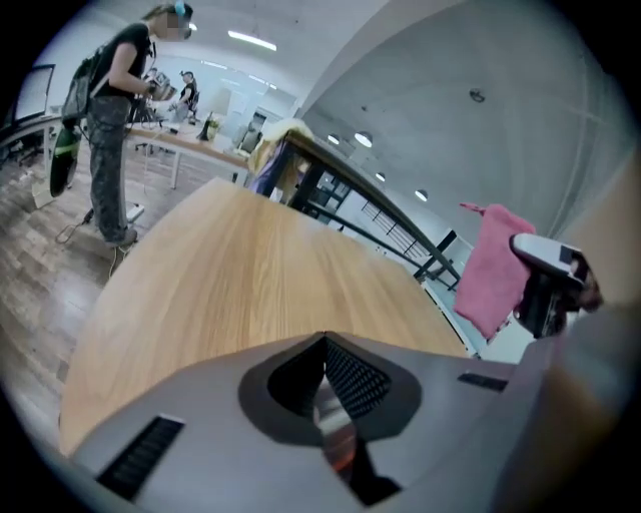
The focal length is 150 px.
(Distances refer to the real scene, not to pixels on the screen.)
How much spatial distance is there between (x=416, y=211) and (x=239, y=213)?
695.3cm

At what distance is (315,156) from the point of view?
1.776 ft

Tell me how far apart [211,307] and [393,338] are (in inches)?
14.47

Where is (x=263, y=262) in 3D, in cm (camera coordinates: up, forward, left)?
(-0.8, 27.6, 10.6)

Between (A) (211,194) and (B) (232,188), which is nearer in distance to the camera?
(A) (211,194)

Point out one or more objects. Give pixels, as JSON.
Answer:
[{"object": "pink cloth", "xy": [495, 266]}]

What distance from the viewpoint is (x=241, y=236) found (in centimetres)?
29.0

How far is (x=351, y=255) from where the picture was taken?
0.541 meters

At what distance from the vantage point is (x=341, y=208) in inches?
288.36

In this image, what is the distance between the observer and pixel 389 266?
2.430 feet

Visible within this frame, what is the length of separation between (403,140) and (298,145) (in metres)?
5.014

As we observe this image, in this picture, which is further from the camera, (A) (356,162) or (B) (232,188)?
(A) (356,162)

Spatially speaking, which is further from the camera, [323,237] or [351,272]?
[323,237]

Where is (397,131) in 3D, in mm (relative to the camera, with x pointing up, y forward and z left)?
(3631, 3309, -2229)

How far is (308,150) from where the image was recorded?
52.0 cm

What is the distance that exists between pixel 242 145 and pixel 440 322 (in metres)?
1.605

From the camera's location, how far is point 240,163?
0.726 meters

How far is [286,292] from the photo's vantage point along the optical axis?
0.254 metres
